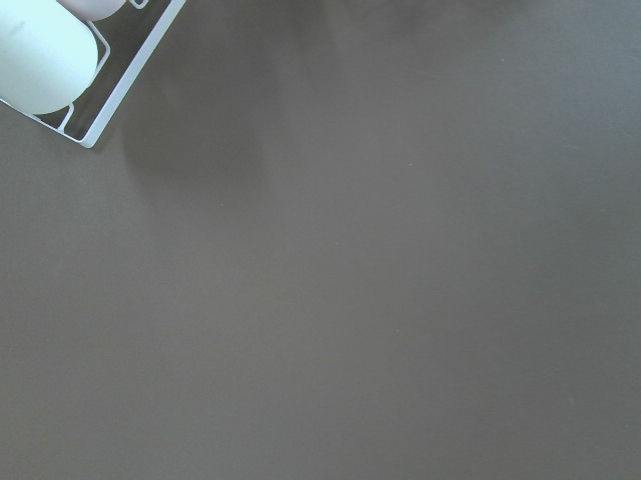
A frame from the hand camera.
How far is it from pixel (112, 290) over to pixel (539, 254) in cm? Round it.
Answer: My estimate is 34 cm.
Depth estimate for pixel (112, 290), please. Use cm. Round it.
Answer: The depth is 38 cm.
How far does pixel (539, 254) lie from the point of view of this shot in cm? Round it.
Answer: Approximately 35 cm.
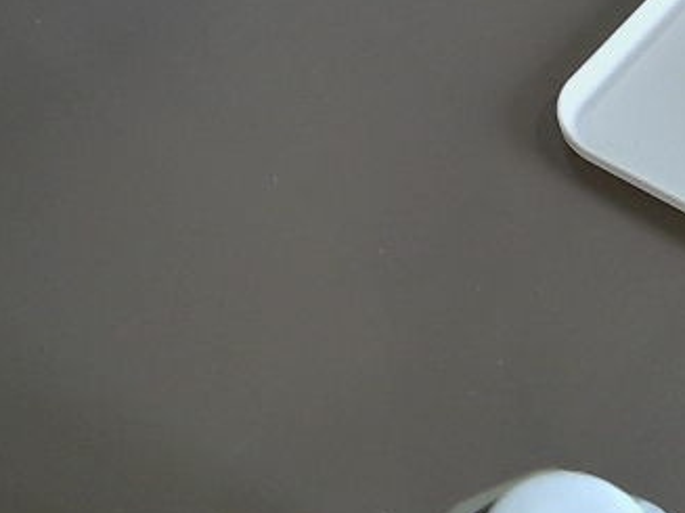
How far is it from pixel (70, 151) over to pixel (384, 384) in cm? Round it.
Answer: My estimate is 21 cm.
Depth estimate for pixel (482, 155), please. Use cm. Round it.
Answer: The depth is 47 cm.
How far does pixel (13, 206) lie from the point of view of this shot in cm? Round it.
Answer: Approximately 49 cm.
